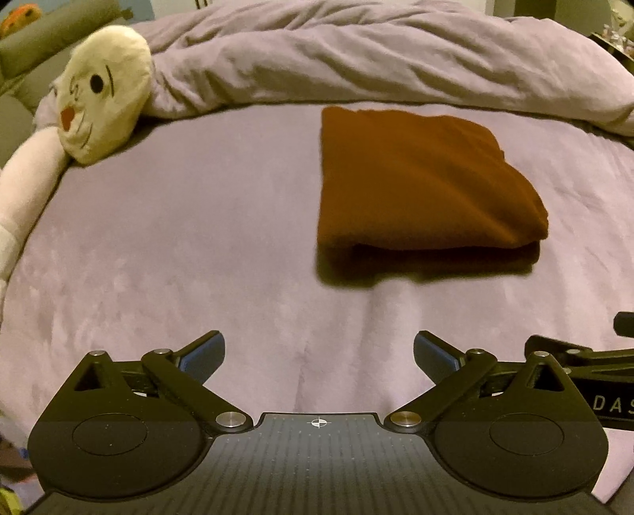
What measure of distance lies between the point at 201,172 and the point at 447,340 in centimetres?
36.9

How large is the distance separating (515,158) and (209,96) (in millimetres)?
536

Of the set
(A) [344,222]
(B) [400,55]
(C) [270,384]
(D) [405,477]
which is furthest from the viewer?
(B) [400,55]

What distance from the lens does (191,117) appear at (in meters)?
0.498

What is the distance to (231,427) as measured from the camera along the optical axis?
5.8 cm

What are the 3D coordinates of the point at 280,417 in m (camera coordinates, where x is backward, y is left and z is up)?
(-0.063, 0.009, -0.037)

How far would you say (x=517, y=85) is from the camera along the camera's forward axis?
371 millimetres

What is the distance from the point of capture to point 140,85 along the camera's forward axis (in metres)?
0.396

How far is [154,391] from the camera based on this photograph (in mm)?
81

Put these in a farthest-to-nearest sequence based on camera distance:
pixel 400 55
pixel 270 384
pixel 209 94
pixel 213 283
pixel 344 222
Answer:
pixel 209 94 → pixel 400 55 → pixel 213 283 → pixel 344 222 → pixel 270 384

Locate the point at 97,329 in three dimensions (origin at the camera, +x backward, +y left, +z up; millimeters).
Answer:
(-257, 246, -76)

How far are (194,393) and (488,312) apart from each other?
242mm

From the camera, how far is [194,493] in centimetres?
3.7

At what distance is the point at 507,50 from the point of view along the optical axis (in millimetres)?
348

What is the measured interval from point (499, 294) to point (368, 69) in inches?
15.60

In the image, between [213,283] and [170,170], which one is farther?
[170,170]

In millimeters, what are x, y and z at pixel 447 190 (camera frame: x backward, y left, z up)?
(-243, -116, 64)

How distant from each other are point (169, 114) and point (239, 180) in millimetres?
292

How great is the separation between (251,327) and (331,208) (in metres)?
0.125

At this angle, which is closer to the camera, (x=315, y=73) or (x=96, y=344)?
(x=96, y=344)

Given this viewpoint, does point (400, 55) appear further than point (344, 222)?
Yes

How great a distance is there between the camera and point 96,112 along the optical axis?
1.298ft

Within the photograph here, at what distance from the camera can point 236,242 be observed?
1.002 feet
